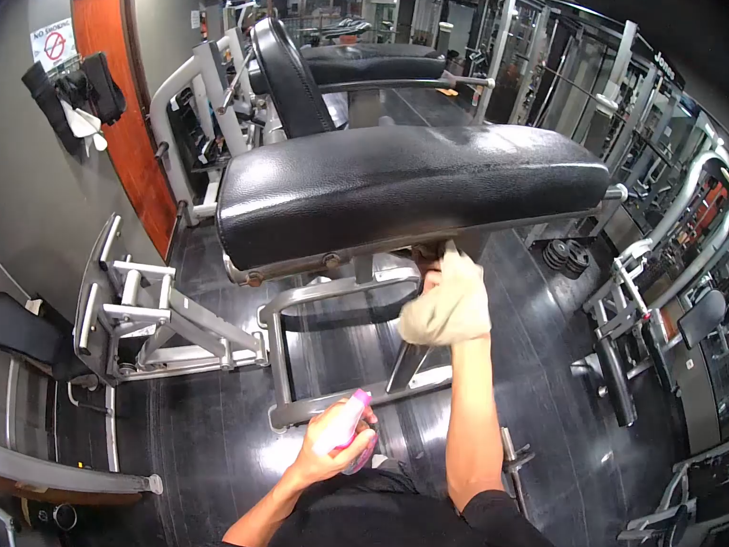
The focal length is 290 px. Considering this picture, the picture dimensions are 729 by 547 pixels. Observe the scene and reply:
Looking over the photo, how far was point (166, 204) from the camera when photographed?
5.427ft

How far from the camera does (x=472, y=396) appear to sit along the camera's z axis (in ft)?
1.100

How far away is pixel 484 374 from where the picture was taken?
341 millimetres

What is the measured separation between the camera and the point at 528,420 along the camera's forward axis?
1.362 metres

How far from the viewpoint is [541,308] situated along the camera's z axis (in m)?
1.900

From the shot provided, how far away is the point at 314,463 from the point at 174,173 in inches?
80.11

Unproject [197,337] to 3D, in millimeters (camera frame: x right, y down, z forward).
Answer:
(-744, 281, 1123)

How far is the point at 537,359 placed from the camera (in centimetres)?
160.0

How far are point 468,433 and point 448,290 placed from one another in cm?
19.7

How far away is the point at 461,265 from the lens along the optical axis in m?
0.341

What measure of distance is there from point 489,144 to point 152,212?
2130 millimetres

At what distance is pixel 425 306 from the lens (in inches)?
13.70

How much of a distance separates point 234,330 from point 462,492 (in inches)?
43.38

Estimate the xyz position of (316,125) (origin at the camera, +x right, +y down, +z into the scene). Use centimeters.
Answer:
(-7.2, -22.9, 40.5)

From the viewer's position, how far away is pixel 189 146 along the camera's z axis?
6.009ft

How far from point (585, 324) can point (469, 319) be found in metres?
2.270

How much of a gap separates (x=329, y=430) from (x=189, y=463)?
1401 millimetres

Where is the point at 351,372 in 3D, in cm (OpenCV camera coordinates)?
(-6.7, 51.7, 145.7)
